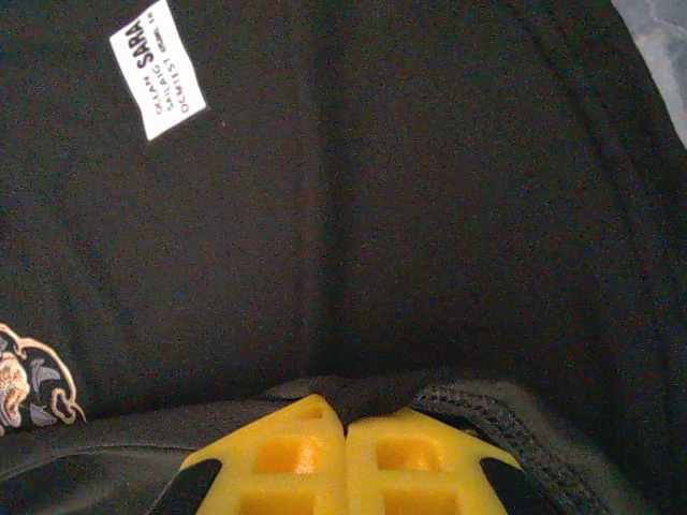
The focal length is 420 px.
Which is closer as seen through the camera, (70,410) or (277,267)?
(277,267)

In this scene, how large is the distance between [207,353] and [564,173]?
0.155m

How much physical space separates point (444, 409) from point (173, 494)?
60 millimetres

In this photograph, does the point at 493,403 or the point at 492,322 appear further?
the point at 492,322

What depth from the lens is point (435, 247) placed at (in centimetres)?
13.9

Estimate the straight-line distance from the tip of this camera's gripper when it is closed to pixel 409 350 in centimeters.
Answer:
5.8

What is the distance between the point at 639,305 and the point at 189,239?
6.41 inches

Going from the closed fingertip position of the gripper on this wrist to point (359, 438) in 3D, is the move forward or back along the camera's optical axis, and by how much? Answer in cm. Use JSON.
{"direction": "back", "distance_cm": 2.4}

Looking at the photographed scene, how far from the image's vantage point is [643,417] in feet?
0.396

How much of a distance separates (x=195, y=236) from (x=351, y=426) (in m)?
0.127

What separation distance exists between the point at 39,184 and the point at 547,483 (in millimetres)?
248

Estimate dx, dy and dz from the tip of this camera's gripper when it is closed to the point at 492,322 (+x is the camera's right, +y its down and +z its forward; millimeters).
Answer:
(46, -13, 41)

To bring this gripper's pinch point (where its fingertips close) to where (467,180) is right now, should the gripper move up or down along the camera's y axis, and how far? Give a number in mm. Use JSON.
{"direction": "up", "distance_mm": 58}

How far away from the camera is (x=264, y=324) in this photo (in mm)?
170

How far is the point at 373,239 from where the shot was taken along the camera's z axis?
0.146 meters

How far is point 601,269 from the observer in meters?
0.120

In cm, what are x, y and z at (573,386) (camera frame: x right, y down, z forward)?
(6.9, 4.1, 12.8)

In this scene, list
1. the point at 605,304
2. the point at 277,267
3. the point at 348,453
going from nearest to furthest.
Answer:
the point at 348,453, the point at 605,304, the point at 277,267

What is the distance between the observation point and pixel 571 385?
0.420ft

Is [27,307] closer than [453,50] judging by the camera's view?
No

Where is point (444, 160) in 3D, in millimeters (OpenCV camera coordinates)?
(31, -30, 133)

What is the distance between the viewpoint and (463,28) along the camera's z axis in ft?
0.408

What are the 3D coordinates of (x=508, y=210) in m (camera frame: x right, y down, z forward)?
(0.049, -0.013, 0.128)

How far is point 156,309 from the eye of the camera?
0.192 metres

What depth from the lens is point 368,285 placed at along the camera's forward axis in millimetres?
150

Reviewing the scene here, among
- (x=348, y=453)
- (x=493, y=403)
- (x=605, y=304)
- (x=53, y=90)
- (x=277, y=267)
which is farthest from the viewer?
(x=53, y=90)

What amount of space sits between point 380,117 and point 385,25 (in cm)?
2.8
